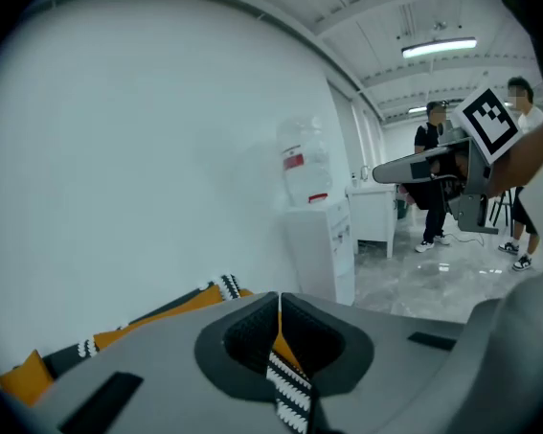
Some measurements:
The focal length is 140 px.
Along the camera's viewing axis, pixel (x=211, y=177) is 626 mm out.
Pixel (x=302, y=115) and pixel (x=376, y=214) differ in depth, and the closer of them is pixel (x=302, y=115).
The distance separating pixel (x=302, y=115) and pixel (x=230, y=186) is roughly 520 mm.
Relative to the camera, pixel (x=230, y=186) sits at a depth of 683 mm.
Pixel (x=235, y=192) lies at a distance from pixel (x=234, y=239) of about 235 mm.
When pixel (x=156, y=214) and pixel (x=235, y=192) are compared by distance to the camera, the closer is pixel (x=156, y=214).
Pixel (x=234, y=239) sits 693 mm from the camera.
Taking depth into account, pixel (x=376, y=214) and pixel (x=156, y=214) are 1758 mm apart.
